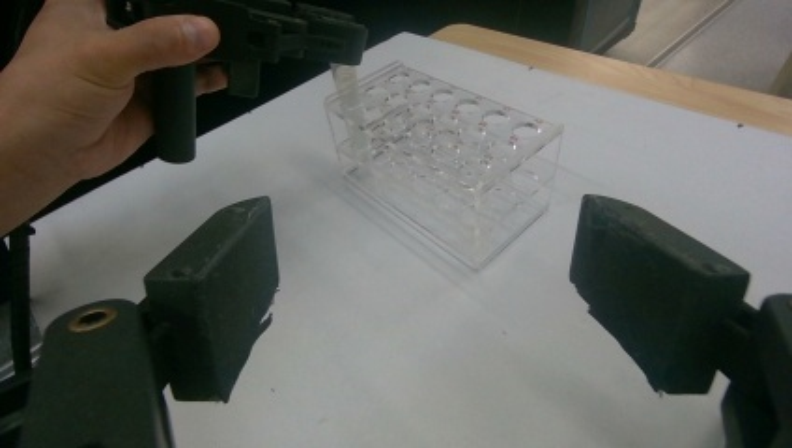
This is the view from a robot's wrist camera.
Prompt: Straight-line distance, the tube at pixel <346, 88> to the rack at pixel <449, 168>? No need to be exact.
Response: 10 cm.

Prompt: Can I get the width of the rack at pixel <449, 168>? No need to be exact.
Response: 10 cm.

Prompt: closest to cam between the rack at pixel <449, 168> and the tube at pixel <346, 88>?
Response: The rack.

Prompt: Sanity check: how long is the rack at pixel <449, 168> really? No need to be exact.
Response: 17 cm.

